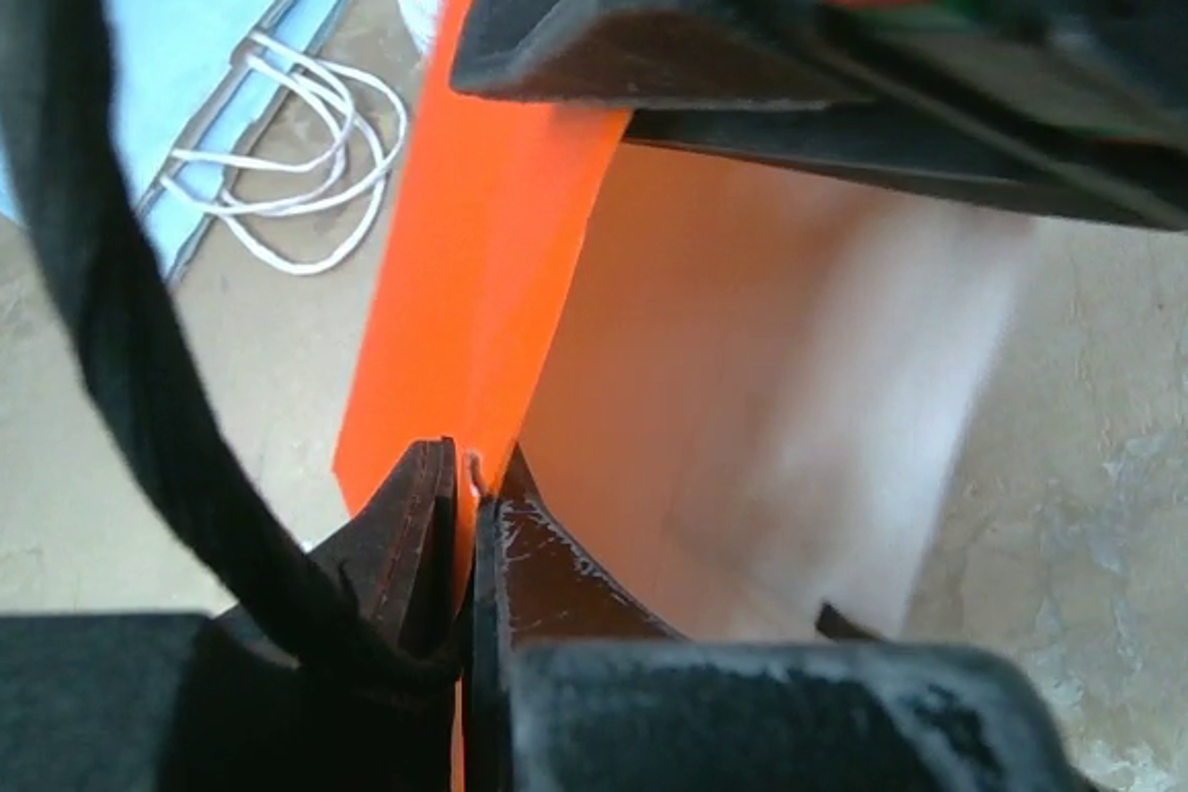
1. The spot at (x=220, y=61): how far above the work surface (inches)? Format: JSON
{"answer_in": 0.8}
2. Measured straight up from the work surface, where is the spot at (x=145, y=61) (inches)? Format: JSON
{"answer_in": 0.7}
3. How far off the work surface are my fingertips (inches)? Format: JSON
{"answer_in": 7.2}
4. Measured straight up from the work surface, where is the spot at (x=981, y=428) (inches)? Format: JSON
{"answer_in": 0.0}
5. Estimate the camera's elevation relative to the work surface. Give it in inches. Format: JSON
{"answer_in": 12.5}
